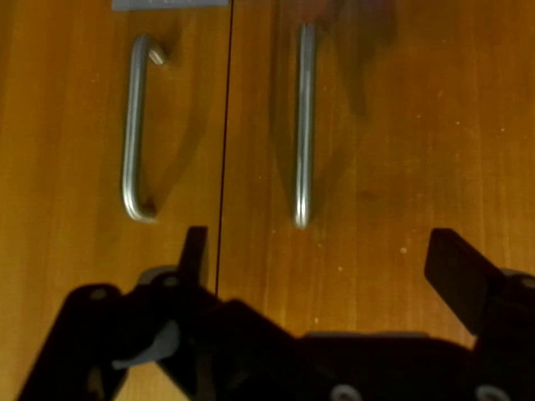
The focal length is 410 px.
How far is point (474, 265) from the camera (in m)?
0.129
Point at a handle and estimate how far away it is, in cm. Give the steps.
Pixel: (306, 128)
Endpoints: (302, 228), (307, 24)
Span in pixels = √((307 − 302)² + (228 − 24)²) = 204 px
Physical span ≈ 10.0 cm
Depth = focal length × physical span / span in pixels = 410 × 10.0 / 204 = 20.1 cm
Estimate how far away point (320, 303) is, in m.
0.212
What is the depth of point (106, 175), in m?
0.245
